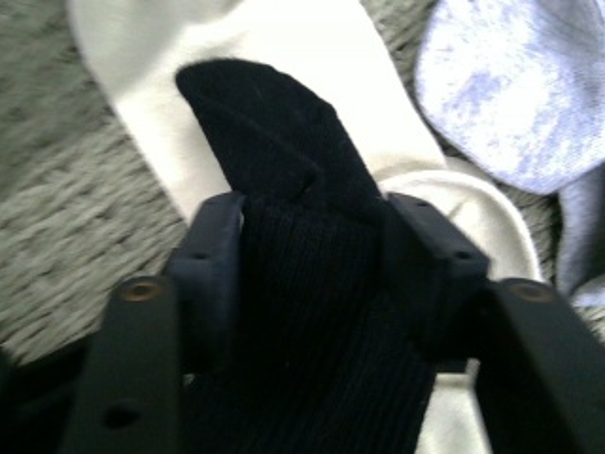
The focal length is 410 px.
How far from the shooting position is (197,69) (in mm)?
112

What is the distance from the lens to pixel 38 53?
0.12 meters

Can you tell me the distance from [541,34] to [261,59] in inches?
3.27

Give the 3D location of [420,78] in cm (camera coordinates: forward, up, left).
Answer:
(12.2, 4.4, -3.5)

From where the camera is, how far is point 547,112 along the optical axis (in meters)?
0.12

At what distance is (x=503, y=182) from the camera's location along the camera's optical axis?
0.13 meters

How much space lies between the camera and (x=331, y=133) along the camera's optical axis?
0.10 meters

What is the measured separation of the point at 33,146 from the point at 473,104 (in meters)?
0.13

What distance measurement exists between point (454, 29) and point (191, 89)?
7.9 cm

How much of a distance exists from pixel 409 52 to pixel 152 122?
0.08 m

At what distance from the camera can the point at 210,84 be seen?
105 millimetres

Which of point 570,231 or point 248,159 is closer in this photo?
point 248,159

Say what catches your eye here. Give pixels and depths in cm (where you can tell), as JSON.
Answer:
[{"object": "white sock", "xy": [303, 48], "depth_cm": 12.1}, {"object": "grey sock", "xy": [549, 104], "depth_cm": 12.3}, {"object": "black sock", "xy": [284, 142]}]

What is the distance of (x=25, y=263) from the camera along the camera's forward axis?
12.5 centimetres

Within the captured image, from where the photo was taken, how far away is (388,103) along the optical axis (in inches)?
4.90

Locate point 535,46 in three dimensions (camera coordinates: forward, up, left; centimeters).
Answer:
(12.4, 5.4, -7.0)

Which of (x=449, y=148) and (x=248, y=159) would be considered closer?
(x=248, y=159)
